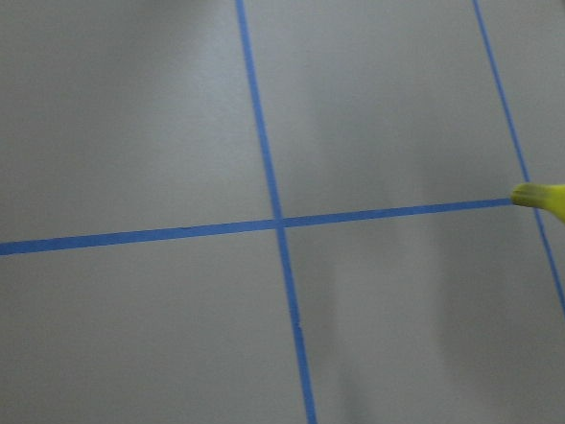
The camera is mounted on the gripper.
Who's farther from the camera here, the point at column 524, row 182 or the point at column 350, row 273? Answer: The point at column 524, row 182.
How far does the point at column 160, row 294 lie from the point of view of this shot? Answer: It's 38.9cm away.
Where along the depth axis is the point at column 477, row 49, counting from the camera? Answer: Approximately 62.1cm.
How far into the scene is the point at column 485, row 228, counting from the camera? Answer: It's roughly 54.3cm from the lens.
